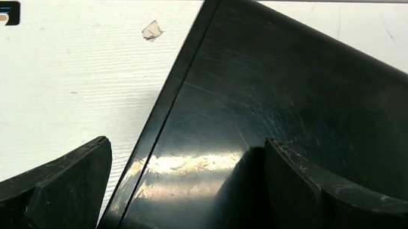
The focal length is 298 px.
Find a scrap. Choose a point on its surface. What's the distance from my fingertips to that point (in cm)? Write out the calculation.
Where the fingertips would meet: at (186, 144), depth ≈ 14.9 cm
Scrap: at (151, 29), depth ≈ 37.3 cm
Ahead = object depth − fingertip depth = 37.3 − 14.9 = 22.4 cm
Right of the fingertips ≈ -5.2 cm
Down from the fingertips ≈ -12.0 cm
Straight-line distance = √(ahead² + right² + down²) = √(22.4² + (-5.2)² + (-12.0)²) = 25.9 cm
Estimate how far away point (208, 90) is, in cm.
14.9
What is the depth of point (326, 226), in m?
0.076
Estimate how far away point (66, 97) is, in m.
0.321
